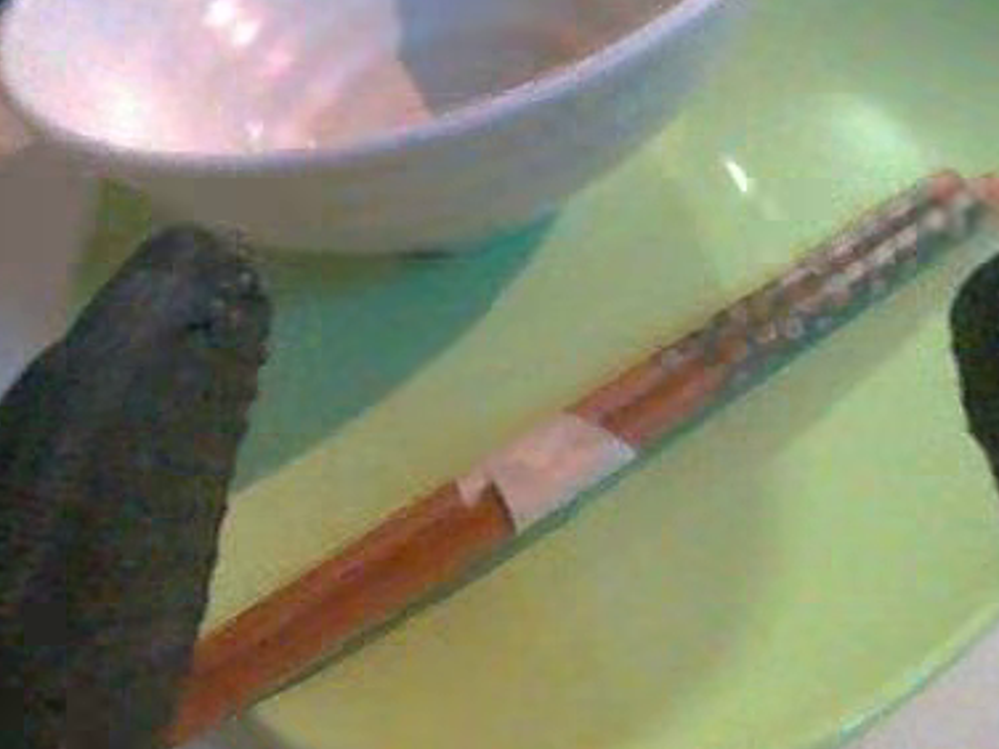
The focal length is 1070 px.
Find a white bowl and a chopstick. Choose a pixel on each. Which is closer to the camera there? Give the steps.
White bowl: pixel (381, 14), depth ≈ 25.8 cm
Chopstick: pixel (442, 537), depth ≈ 15.7 cm
Comparison: 15.7 < 25.8
Closer to the camera: chopstick
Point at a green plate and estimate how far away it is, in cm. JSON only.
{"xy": [771, 580], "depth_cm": 15.8}
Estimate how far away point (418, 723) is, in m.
0.15
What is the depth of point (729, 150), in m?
0.23
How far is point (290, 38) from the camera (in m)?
0.24
